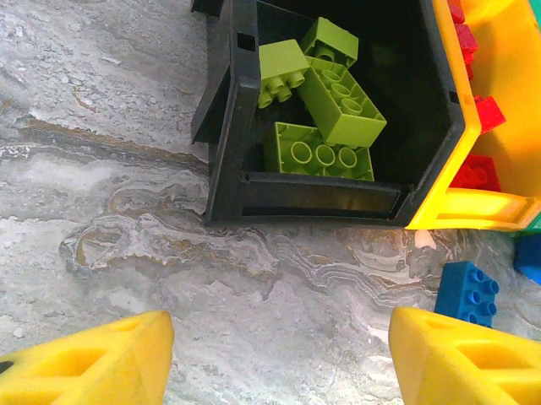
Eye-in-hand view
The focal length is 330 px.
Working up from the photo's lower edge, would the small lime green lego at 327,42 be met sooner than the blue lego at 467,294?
No

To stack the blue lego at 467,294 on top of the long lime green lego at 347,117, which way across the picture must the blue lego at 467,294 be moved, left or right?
Left

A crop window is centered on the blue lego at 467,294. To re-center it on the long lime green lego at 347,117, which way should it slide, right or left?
Left

